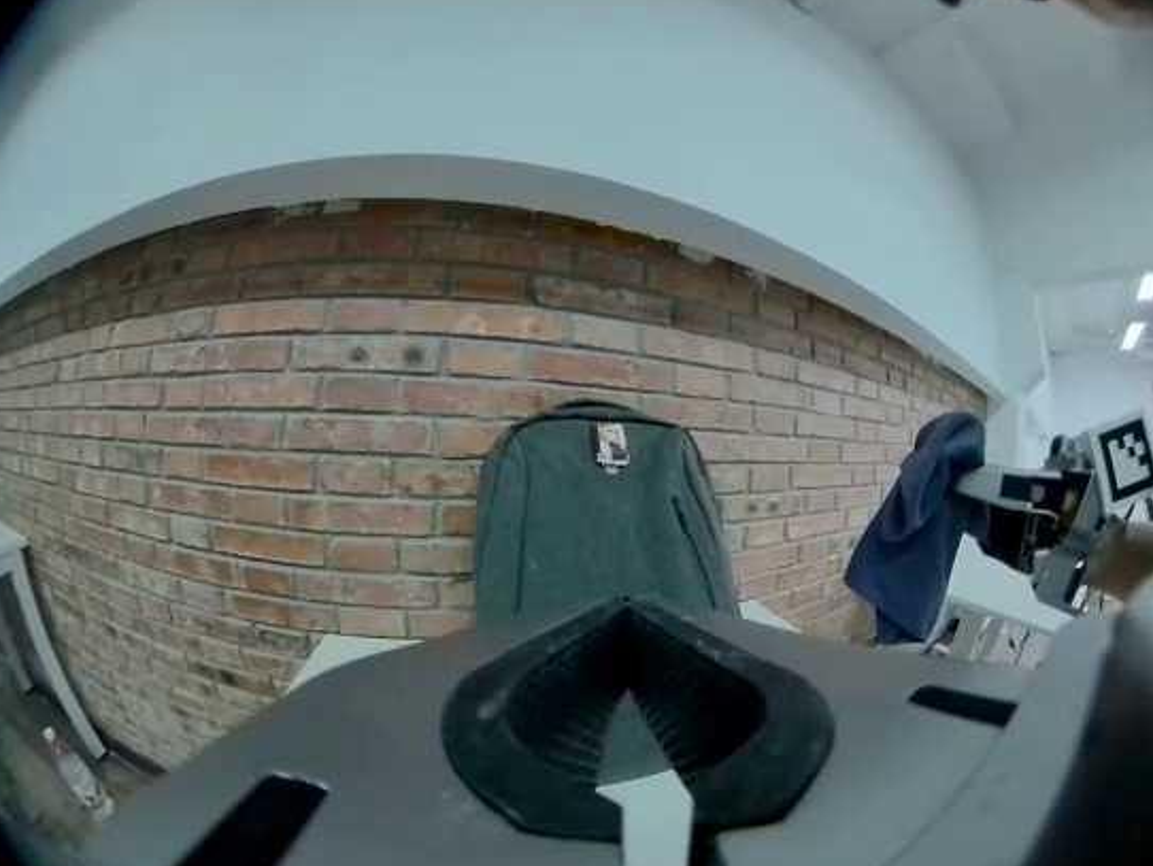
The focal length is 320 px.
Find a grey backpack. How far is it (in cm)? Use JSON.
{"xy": [596, 507], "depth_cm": 34.9}
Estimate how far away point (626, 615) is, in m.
0.099
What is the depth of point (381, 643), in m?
0.387
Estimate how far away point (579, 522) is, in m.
0.329
